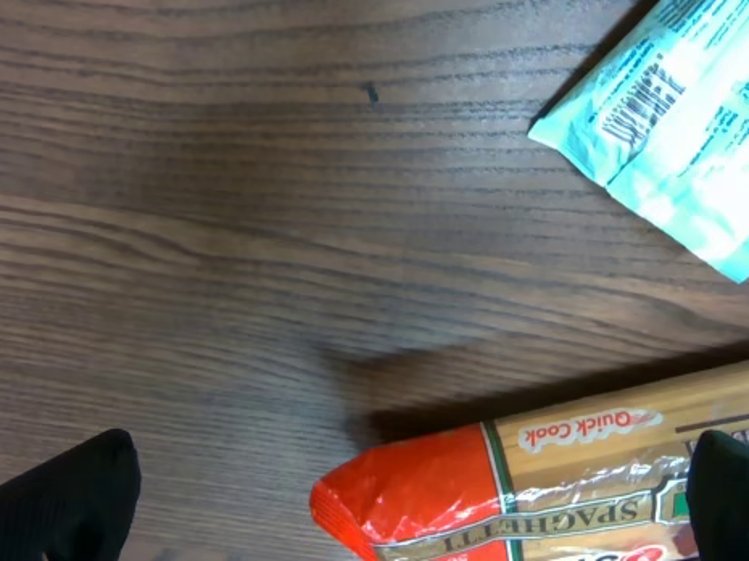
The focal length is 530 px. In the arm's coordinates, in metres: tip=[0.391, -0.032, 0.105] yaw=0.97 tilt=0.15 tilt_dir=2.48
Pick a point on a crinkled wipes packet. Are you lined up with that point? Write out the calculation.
Crinkled wipes packet: at (690, 126)
Going straight down, the gripper lands at: (400, 274)
Error right in the picture ≈ 0.088 m
Error up in the picture ≈ 0.057 m
Picture right, in the arm's axes = (cos(yaw), sin(yaw)) = (cos(0.97), sin(0.97)) = (0.565, 0.825)
Picture up, in the arm's axes = (-sin(yaw), cos(yaw)) = (-0.825, 0.565)
Move = error right * picture right + error up * picture up = 0.088 * (0.565, 0.825) + 0.057 * (-0.825, 0.565) = (0.003, 0.105) m
New position = tip + move = (0.391, -0.032) + (0.003, 0.105) = (0.394, 0.073) m
Length of the move = sqrt(0.003^2 + 0.105^2) = 0.105 m
Lined up (within 0.02 m)? 0.105 >= 0.02, so no
